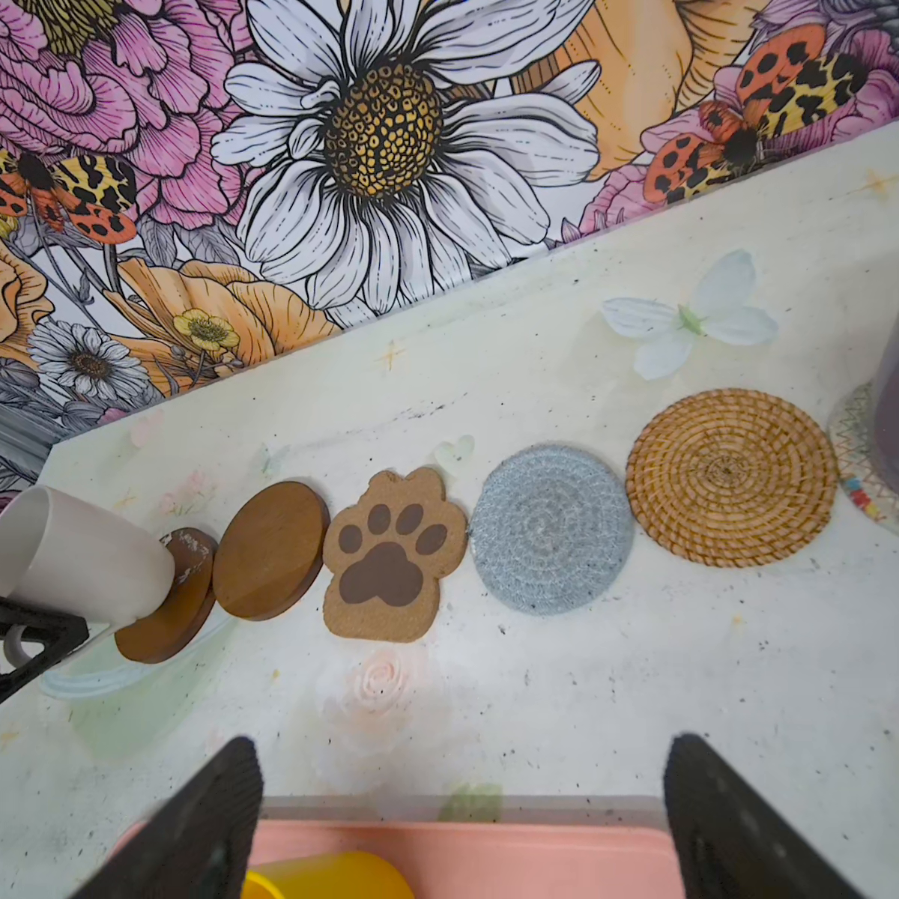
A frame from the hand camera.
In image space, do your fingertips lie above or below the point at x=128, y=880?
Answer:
above
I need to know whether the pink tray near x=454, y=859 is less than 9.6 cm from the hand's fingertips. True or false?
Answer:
false
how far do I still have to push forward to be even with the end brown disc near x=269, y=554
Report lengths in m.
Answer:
0.270 m
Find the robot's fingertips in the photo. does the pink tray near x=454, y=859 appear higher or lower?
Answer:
lower
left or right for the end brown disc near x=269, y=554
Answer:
left
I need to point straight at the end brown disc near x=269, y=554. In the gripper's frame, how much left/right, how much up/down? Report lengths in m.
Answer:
left 0.148 m, down 0.144 m
